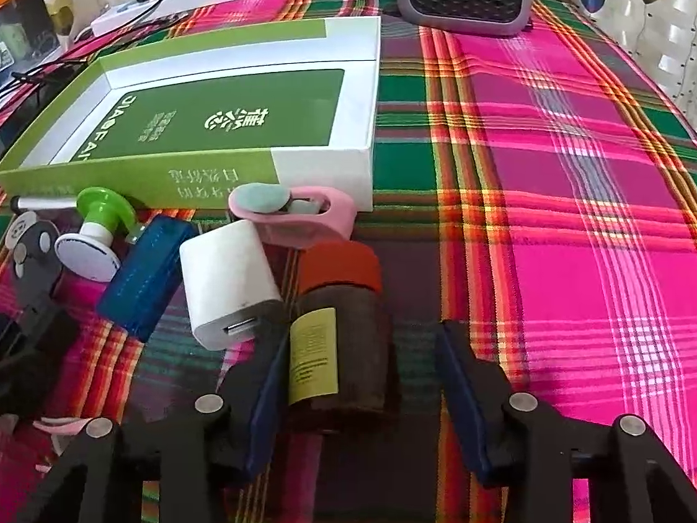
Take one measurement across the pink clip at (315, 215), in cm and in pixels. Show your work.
Actual span ~ 3.8 cm
Edge pixels: (254, 222), (356, 212)
Span in pixels = sqrt((356 - 254)**2 + (222 - 212)**2) = 102 px
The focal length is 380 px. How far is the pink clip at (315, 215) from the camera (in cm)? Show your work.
Depth = focal length * actual span / span in pixels = 380 * 3.8 / 102 = 14.2 cm
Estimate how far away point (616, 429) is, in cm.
6.2
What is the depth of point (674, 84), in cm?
46.3
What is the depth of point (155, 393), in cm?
11.5
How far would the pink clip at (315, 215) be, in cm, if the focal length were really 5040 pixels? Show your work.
Depth = focal length * actual span / span in pixels = 5040 * 3.8 / 102 = 187.8 cm
